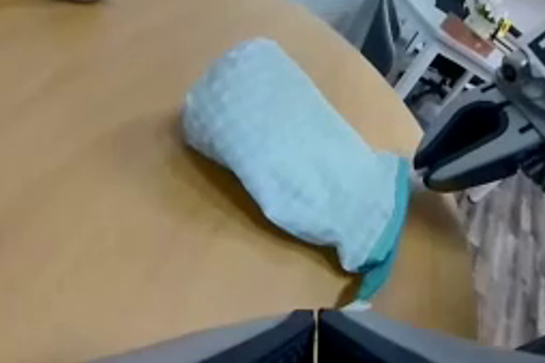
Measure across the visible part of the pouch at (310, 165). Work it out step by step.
True size ~ 18.1 cm
Edge pixels: (208, 67), (398, 248)
Apparent size = sqrt((398 - 208)**2 + (248 - 67)**2) = 262 px
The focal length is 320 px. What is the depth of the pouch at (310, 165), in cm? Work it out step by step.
Depth = focal length * true size / apparent size = 320 * 18.1 / 262 = 22.1 cm
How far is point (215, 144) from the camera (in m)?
0.200
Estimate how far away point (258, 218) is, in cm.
21.0
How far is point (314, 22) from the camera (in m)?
0.583
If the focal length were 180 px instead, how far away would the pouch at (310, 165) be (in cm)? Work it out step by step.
Depth = focal length * true size / apparent size = 180 * 18.1 / 262 = 12.4 cm
